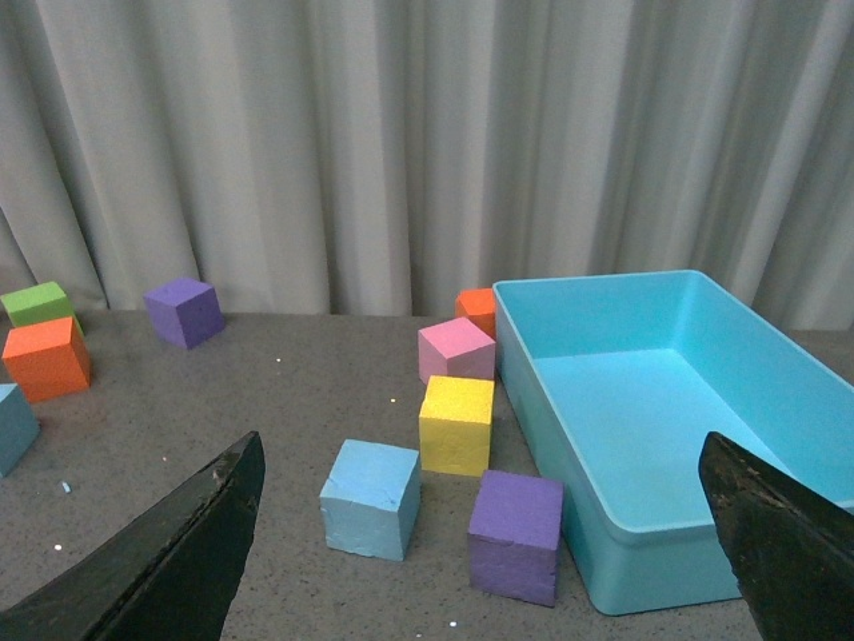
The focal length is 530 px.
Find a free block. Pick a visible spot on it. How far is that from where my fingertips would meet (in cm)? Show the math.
Where the fingertips would meet: pixel (469, 446), depth ≈ 10.0 cm
Free block: pixel (371, 488), depth ≈ 38.3 cm
Ahead = object depth − fingertip depth = 38.3 − 10.0 = 28.3 cm
Right of the fingertips ≈ -4.8 cm
Down from the fingertips ≈ 9.3 cm
Distance = √(ahead² + right² + down²) = √(28.3² + (-4.8)² + 9.3²) = 30.2 cm
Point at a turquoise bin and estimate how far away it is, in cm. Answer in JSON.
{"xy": [623, 366], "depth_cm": 61.3}
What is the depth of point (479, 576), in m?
0.367
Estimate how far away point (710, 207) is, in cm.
66.2
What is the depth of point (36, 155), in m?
0.627
